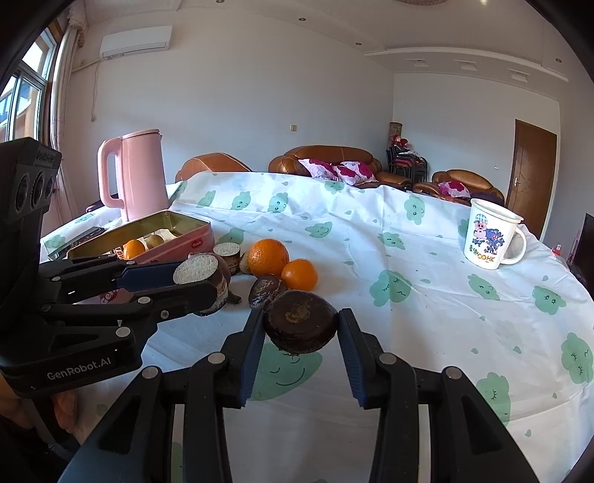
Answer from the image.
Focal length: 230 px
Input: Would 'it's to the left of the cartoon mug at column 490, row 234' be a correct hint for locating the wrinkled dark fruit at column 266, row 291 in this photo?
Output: Yes
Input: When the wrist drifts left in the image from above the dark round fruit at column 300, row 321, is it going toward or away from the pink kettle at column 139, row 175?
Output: Toward
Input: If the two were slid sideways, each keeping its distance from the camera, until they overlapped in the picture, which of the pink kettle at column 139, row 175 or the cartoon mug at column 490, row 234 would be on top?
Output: The cartoon mug
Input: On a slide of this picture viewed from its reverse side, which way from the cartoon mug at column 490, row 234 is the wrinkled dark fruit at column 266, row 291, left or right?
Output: Right
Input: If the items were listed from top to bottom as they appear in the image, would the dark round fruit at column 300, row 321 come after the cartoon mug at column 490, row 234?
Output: Yes
